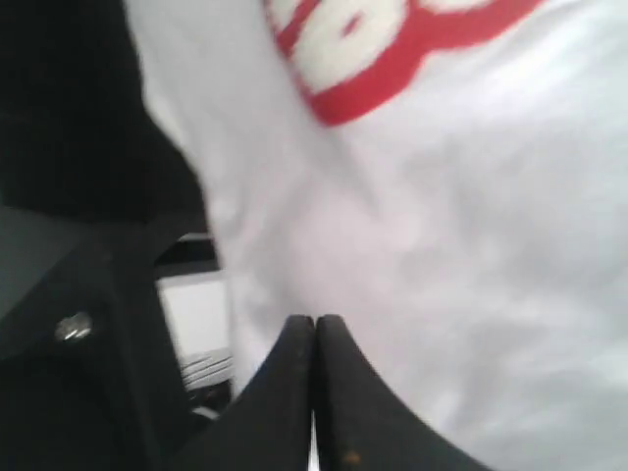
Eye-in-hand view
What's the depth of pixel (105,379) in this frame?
15.7 cm
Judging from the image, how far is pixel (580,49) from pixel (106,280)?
16.3 cm
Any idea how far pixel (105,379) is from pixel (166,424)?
2.5 cm
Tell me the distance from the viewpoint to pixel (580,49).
13.1 cm
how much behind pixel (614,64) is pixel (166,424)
3.4 cm
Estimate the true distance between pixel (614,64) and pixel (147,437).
17.1 cm
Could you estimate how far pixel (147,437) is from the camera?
15.2 cm
